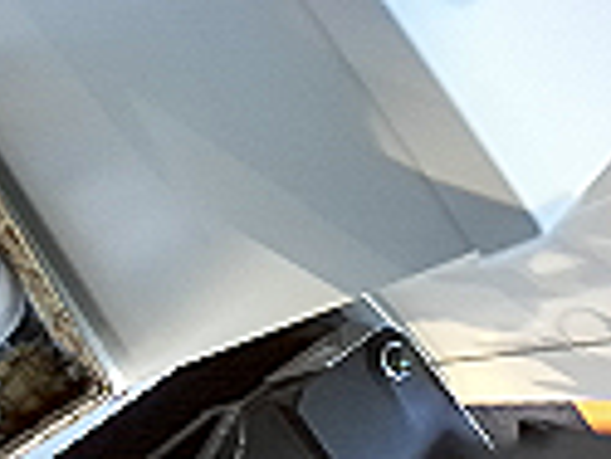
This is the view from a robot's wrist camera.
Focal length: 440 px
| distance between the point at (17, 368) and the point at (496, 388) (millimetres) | 723 |
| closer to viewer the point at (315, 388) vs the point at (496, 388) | point at (315, 388) |
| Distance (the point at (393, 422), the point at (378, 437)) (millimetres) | 34 |
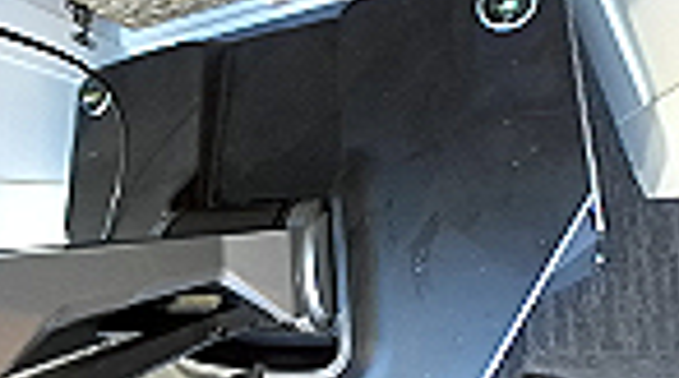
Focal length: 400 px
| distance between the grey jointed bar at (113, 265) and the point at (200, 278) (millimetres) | 67 |
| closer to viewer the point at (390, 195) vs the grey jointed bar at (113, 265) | grey jointed bar at (113, 265) |
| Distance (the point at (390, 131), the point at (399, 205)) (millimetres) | 79 |
